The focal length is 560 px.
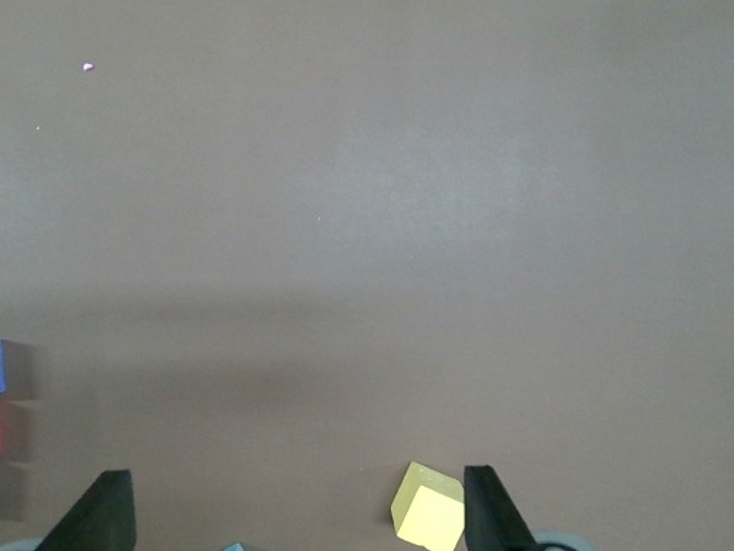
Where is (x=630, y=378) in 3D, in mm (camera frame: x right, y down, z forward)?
(289, 114, 633)

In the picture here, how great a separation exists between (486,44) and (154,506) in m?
0.62

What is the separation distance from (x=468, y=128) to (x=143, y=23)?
36.3cm

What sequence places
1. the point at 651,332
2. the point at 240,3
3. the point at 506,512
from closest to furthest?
the point at 506,512 < the point at 240,3 < the point at 651,332

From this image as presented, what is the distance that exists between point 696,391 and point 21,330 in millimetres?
748

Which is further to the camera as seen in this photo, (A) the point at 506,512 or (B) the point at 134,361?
(B) the point at 134,361

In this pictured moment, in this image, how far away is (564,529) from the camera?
0.64 meters

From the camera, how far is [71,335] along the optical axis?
23.52 inches

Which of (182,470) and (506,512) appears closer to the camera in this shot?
(506,512)

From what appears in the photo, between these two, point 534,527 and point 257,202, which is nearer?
point 257,202

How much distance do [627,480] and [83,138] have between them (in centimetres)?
70.4

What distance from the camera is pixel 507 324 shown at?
0.62 metres

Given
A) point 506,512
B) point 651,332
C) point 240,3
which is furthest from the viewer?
point 651,332

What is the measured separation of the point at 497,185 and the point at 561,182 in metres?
0.07

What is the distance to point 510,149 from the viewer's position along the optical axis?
0.61 metres

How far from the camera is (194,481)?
0.61 metres

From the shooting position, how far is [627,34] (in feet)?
1.99

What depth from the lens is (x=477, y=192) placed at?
0.61m

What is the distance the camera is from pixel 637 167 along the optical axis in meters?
0.62

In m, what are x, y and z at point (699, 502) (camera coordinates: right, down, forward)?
(0.372, 0.254, 0.648)

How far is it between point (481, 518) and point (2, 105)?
654mm

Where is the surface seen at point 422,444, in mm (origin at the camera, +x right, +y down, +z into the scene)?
(60, 186, 626)

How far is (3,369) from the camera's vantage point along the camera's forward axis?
59.6cm
